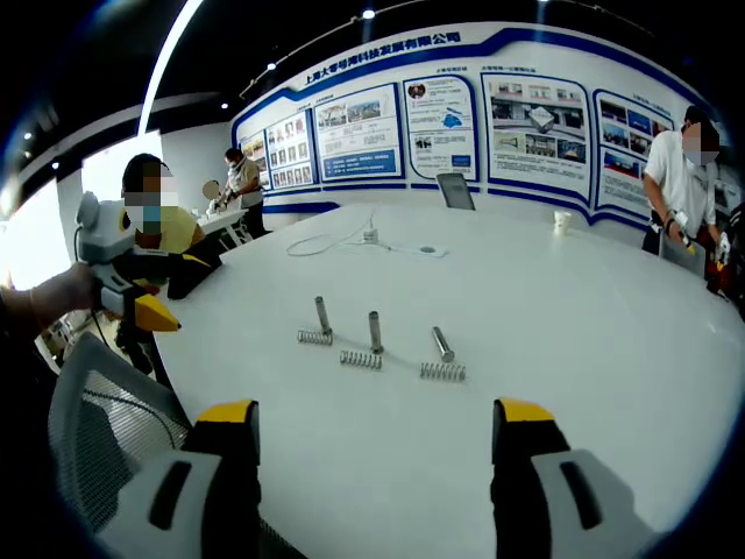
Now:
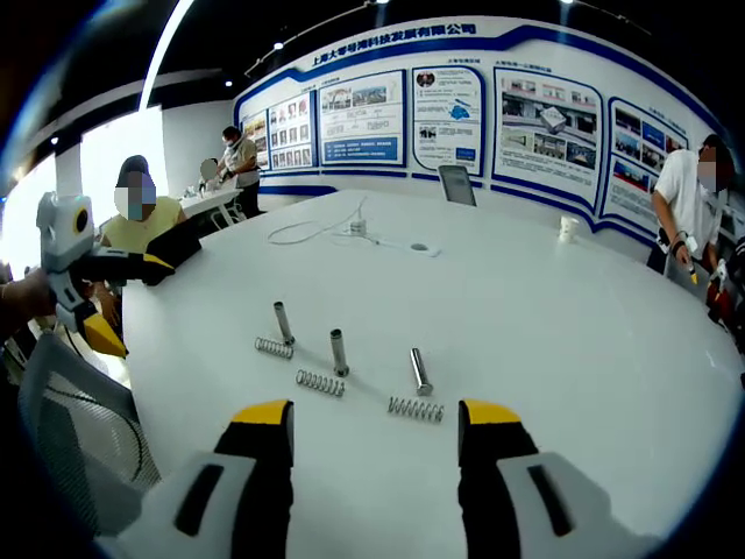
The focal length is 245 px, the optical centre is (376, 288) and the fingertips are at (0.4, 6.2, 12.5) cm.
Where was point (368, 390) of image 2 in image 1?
[399, 362]
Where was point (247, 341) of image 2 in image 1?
[289, 335]
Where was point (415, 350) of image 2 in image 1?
[436, 328]
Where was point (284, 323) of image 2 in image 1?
[323, 315]
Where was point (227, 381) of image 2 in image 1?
[275, 368]
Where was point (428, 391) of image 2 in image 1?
[451, 358]
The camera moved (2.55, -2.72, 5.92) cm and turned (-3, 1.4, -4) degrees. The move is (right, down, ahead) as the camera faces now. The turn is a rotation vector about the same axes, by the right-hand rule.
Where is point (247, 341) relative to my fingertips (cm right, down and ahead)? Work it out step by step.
Match in image 1: (289, 335)
Lens distortion: too large to triangulate
Estimated depth ≈ 28.7 cm
Right of the camera ≈ -17.1 cm
Down from the camera ≈ 7.1 cm
Offset = (right, down, depth) − fingertips = (-17.1, 7.1, 28.7) − (0.4, 6.2, 12.5) = (-17.5, 0.9, 16.2) cm
Between the fingers? no
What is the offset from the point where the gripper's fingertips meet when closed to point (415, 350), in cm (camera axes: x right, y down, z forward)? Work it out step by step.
Match in image 1: (436, 328)
Lens distortion: small
Corrected for the turn = (436, 328) rotated by (3, -1.4, 4) degrees = (427, 319)
Shift in y = 319 − 350 = -31 px
Pixels from centre = 319 − 288 = 31 px
Depth = (focal length × move down − pixels from centre × move ahead) ÷ shift = (245 × (-2.72) − 31 × 5.92) ÷ (-31) = (-666.4 − 183.52) ÷ (-31) = -849.92 ÷ (-31) = 27.4 cm
Right of the camera ≈ 4.5 cm
Down from the camera ≈ 7.2 cm
Offset = (right, down, depth) − fingertips = (4.5, 7.2, 27.4) − (0.4, 6.2, 12.5) = (4.1, 1.0, 14.9) cm
Between the fingers? no
